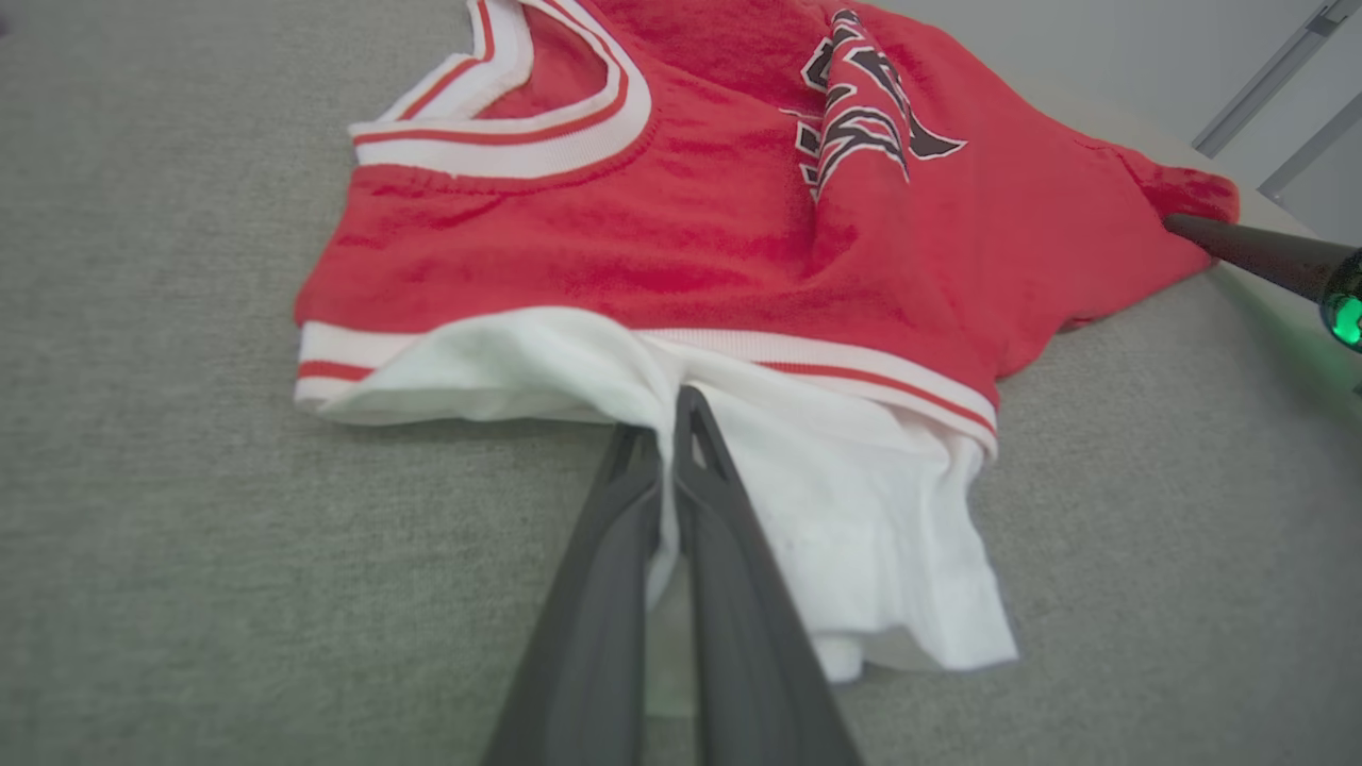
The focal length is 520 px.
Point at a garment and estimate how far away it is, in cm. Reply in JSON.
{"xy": [735, 198], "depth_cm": 17.2}
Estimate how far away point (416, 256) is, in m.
0.128
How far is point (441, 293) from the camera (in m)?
0.126
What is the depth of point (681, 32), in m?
0.214
